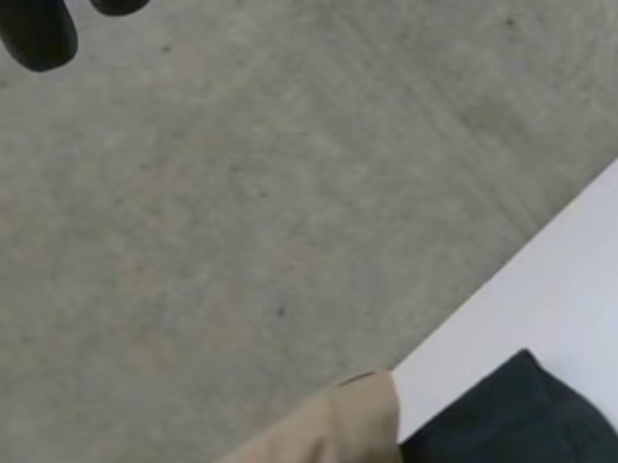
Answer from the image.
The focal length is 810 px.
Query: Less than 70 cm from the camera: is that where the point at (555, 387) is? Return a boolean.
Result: true
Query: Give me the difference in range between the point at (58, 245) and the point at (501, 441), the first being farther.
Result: 24.8 cm
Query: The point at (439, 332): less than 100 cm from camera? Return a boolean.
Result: true
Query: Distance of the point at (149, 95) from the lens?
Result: 64.7 cm
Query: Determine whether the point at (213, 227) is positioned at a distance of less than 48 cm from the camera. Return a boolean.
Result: false
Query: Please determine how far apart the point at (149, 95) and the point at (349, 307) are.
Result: 23.5 cm
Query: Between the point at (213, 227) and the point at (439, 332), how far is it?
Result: 20.6 cm
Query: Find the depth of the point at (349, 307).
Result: 67.4 cm
